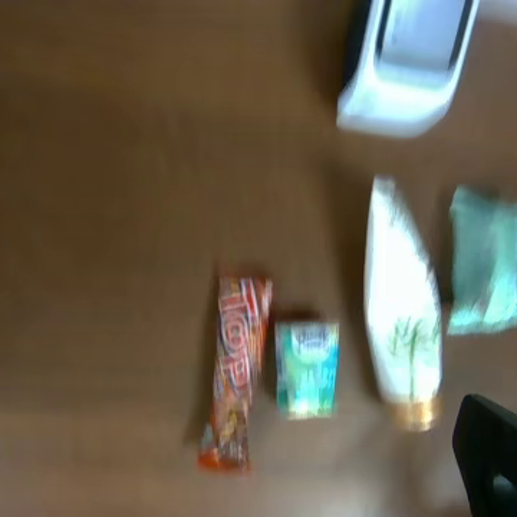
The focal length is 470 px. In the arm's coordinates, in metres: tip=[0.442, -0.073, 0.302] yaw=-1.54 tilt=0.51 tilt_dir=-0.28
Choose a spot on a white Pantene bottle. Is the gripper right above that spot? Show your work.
White Pantene bottle: pixel (401, 286)
Going straight down, the gripper lands at: (165, 307)
Gap right in the image ~ 0.196 m
Gap up in the image ~ 0.019 m
Image right, in the arm's axes = (cos(yaw), sin(yaw)) = (cos(-1.54), sin(-1.54)) = (0.031, -1.000)
Image up, in the arm's axes = (-sin(yaw), cos(yaw)) = (1.000, 0.031)
Move = gap right * image right + gap up * image up = 0.196 * (0.031, -1.000) + 0.019 * (1.000, 0.031) = (0.025, -0.195) m
Target = tip + move = (0.442, -0.073) + (0.025, -0.195) = (0.467, -0.268) m
Distance to move = sqrt(0.025**2 + (-0.195)**2) = 0.197 m
Lined up (within 0.02 m)? 0.197 >= 0.02, so no
